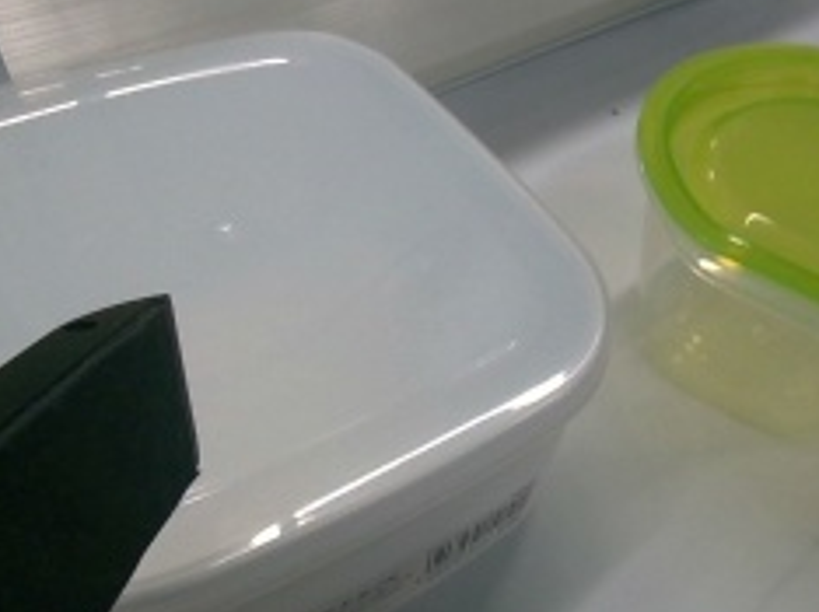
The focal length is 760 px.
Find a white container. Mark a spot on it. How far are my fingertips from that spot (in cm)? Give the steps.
Where the fingertips would meet: pixel (554, 363), depth ≈ 11.2 cm
White container: pixel (246, 176), depth ≈ 15.2 cm
Ahead = object depth − fingertip depth = 15.2 − 11.2 = 4.0 cm
Right of the fingertips ≈ -5.8 cm
Down from the fingertips ≈ -3.7 cm
Distance = √(ahead² + right² + down²) = √(4.0² + (-5.8)² + (-3.7)²) = 8.0 cm
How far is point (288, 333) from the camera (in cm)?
13.0
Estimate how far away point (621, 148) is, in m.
0.275
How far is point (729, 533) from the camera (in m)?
0.181
